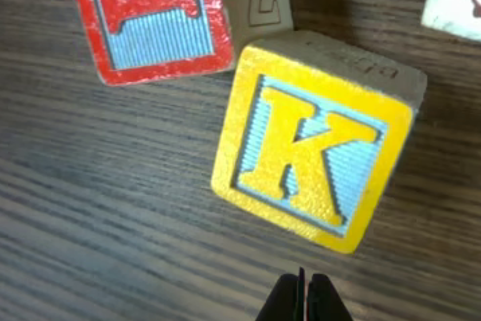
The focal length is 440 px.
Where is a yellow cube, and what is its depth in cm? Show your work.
Location: (325, 101)
Edges: (230, 103), (394, 167)
Span in pixels = √((394 − 230)² + (167 − 103)²) = 176 px
Physical span ≈ 2.9 cm
Distance = focal length × physical span / span in pixels = 440 × 2.9 / 176 = 7.2 cm
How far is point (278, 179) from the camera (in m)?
0.076
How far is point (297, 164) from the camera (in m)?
0.074
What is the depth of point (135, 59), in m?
0.078
